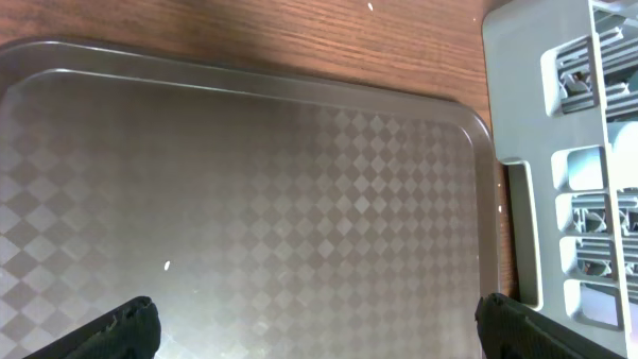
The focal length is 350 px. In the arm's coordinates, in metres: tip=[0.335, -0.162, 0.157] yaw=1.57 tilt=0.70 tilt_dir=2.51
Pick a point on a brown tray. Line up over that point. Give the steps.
Brown tray: at (272, 201)
Where the gripper would land: (211, 258)
Offset right in the picture ≈ 0.043 m
Offset up in the picture ≈ 0.042 m
Picture right, in the arm's axes = (cos(yaw), sin(yaw)) = (cos(1.57), sin(1.57)) = (0.001, 1.000)
Picture up, in the arm's axes = (-sin(yaw), cos(yaw)) = (-1.000, 0.001)
Move = offset right * picture right + offset up * picture up = 0.043 * (0.001, 1.000) + 0.042 * (-1.000, 0.001) = (-0.042, 0.043) m
Goal = tip + move = (0.335, -0.162) + (-0.042, 0.043) = (0.293, -0.119) m
Length of the move = sqrt((-0.042)^2 + 0.043^2) = 0.060 m
Lined up before moving (within 0.02 m)? 0.060 >= 0.02, so no
